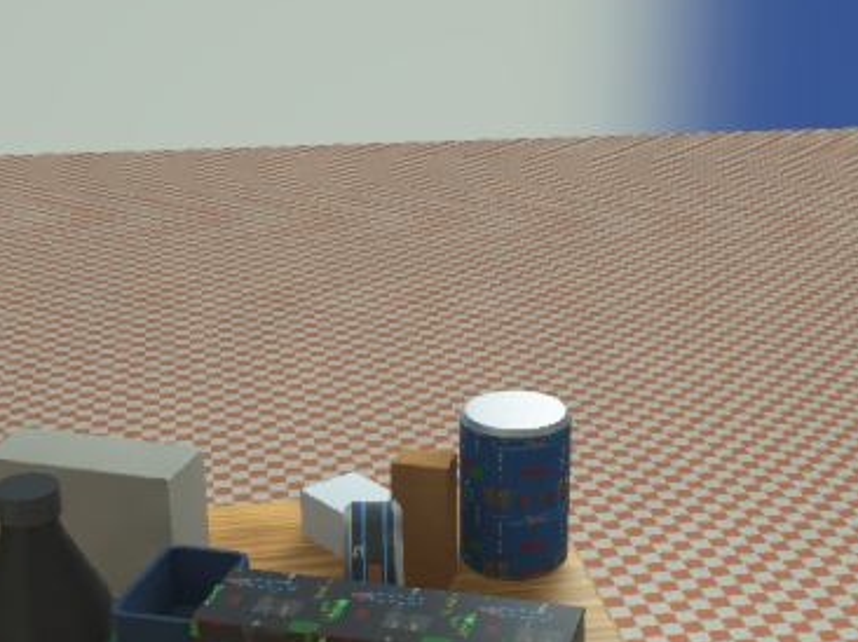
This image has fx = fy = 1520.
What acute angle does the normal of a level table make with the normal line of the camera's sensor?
71°

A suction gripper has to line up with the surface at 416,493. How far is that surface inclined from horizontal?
90°

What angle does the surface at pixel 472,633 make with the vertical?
90°

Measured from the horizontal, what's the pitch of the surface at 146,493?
90°

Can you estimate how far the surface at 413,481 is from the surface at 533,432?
0.083 m

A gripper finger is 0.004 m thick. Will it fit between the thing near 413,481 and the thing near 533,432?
yes

